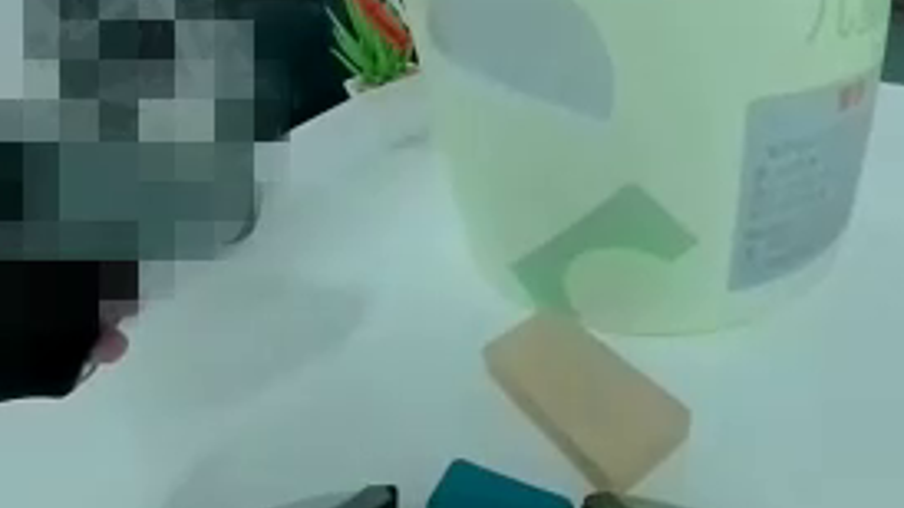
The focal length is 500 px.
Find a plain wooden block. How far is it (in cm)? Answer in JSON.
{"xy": [612, 423], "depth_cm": 12.8}
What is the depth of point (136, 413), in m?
0.180
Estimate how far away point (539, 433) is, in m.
0.144
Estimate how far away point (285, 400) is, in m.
0.174
